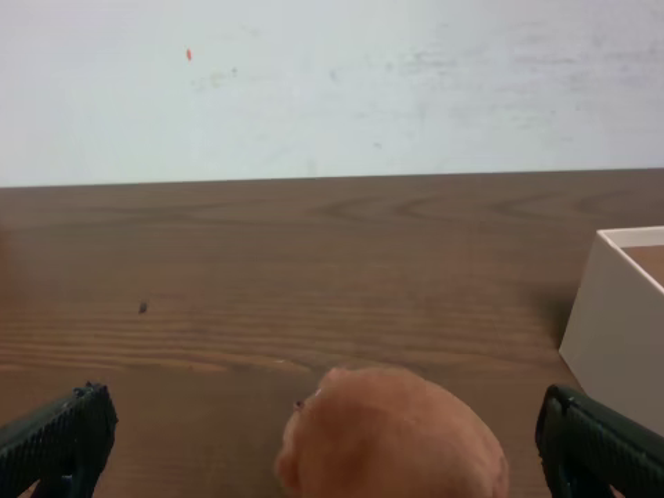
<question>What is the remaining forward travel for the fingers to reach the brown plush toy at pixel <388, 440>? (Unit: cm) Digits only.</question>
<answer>6.4</answer>
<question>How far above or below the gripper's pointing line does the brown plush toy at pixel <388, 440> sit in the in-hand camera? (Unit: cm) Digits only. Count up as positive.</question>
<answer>-8.4</answer>
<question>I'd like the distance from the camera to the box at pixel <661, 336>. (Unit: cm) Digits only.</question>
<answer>22.7</answer>
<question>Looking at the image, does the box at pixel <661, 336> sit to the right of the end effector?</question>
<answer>Yes.</answer>
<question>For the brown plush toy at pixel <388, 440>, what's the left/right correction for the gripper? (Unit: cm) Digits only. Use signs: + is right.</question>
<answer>3.0</answer>
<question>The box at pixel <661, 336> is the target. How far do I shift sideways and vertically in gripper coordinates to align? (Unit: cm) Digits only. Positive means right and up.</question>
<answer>(17.6, -6.8)</answer>
